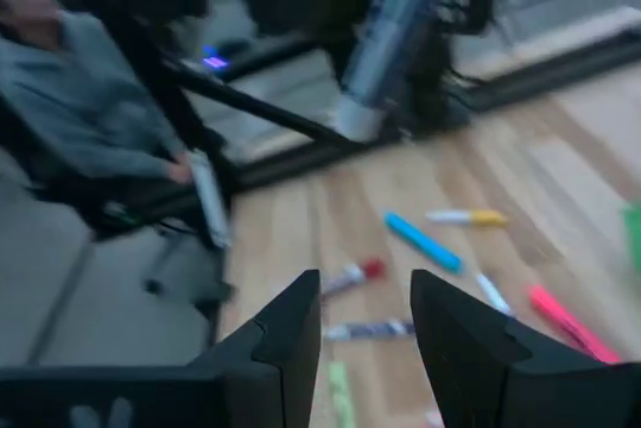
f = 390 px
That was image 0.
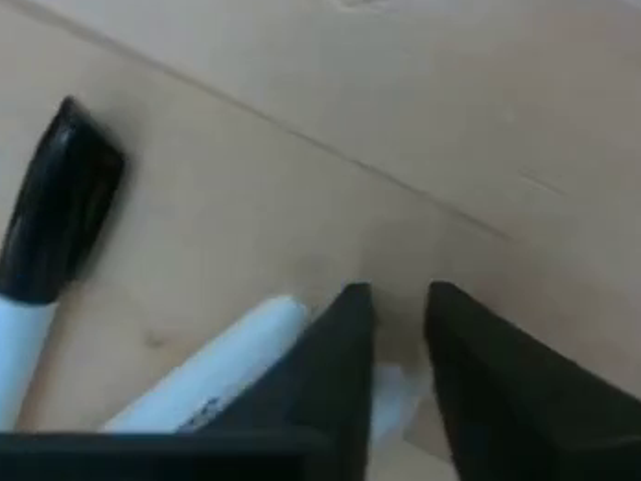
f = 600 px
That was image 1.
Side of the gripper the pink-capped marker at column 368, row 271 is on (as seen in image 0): right
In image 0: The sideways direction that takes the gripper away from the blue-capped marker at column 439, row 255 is left.
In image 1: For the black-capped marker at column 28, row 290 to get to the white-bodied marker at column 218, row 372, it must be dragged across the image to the right.
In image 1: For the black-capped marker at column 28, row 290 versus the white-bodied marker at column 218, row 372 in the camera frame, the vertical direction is up.
